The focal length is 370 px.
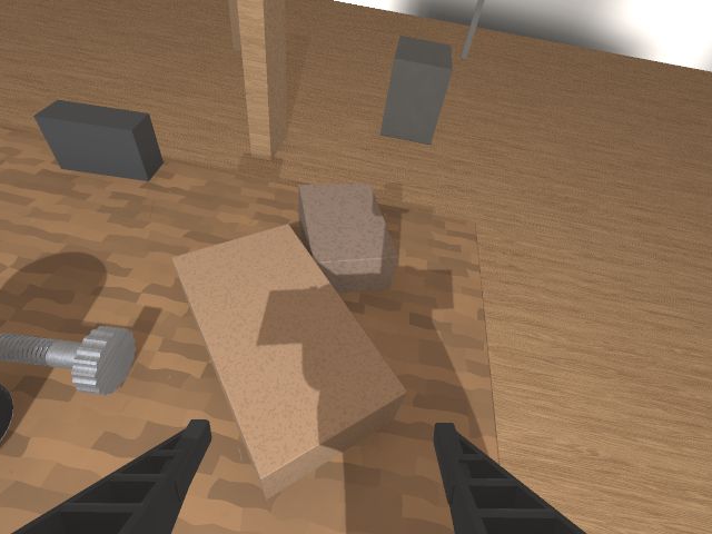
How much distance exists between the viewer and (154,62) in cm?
225.0

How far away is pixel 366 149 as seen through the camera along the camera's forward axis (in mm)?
1866

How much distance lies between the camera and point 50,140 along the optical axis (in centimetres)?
42.1

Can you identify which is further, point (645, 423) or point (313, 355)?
point (645, 423)

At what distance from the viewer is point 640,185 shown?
1.967m

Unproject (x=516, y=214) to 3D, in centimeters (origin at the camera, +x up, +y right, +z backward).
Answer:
(23.4, 71.3, -164.8)

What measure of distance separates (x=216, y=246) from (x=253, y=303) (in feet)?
0.233

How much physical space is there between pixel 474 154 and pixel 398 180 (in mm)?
545

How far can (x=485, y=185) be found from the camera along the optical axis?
177.8 centimetres

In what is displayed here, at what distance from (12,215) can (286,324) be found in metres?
0.343

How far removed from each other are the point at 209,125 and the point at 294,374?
189.7 cm

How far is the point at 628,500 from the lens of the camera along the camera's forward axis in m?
0.898

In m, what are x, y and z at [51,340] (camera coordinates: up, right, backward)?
(-0.054, -0.223, -0.270)

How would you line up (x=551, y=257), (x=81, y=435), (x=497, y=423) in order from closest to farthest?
(x=81, y=435)
(x=497, y=423)
(x=551, y=257)

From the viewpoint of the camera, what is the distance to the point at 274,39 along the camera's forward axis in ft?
4.645

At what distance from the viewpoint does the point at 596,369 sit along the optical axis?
1.142 m

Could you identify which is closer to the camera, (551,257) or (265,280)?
(265,280)
